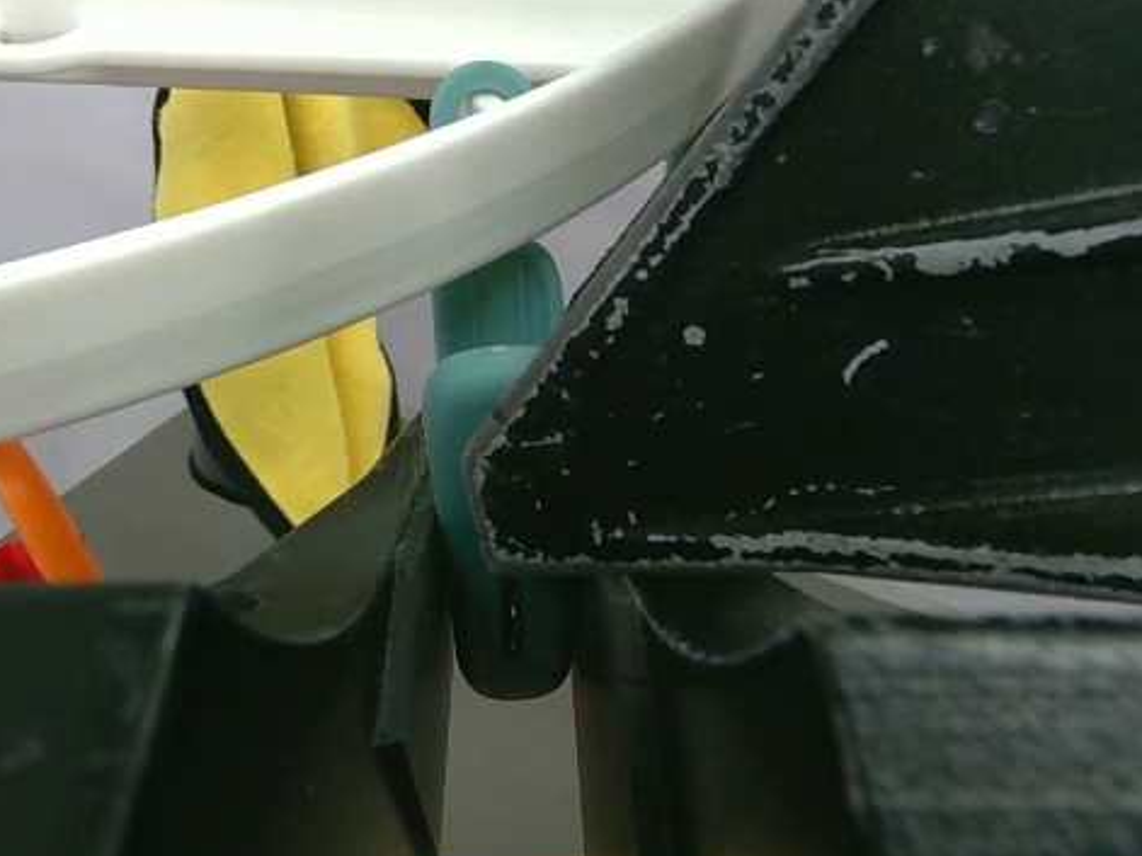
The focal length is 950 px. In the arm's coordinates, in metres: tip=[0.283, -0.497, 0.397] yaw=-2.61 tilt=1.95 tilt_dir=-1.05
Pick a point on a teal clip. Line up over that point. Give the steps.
Teal clip: at (495, 314)
Going straight down, the gripper lands at: (510, 424)
Gap right in the picture ~ 0.000 m
Gap up in the picture ~ -0.028 m, ignoring height (the point only appears above the landing spot because of the viewpoint)
Picture right, in the arm's axes = (cos(yaw), sin(yaw)) = (cos(-2.61), sin(-2.61)) = (-0.862, -0.507)
Picture up, in the arm's axes = (-sin(yaw), cos(yaw)) = (0.507, -0.862)
Move = gap right * picture right + gap up * picture up = 0.000 * (-0.862, -0.507) + (-0.028) * (0.507, -0.862) = (-0.014, 0.024) m
Target = tip + move = (0.283, -0.497) + (-0.014, 0.024) = (0.269, -0.473) m
Distance to move = sqrt((-0.014)**2 + 0.024**2) = 0.028 m
Already lined up (within 0.02 m)? 0.028 >= 0.02, so no
